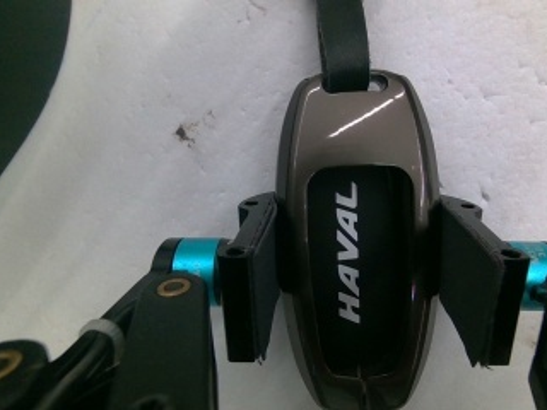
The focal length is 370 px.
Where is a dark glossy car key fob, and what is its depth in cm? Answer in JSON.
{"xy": [354, 257], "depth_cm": 8.3}
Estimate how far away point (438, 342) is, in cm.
10.9
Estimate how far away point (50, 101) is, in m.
0.104
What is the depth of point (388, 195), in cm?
8.3
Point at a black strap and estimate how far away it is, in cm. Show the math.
Position in the image: (344, 43)
Opposite edges: (321, 47), (368, 42)
Size in pixels = sqrt((368 - 321)**2 + (47 - 42)**2) = 47 px
Actual size ~ 1.1 cm
Depth = focal length * actual size / size in pixels = 370 * 1.1 / 47 = 8.7 cm
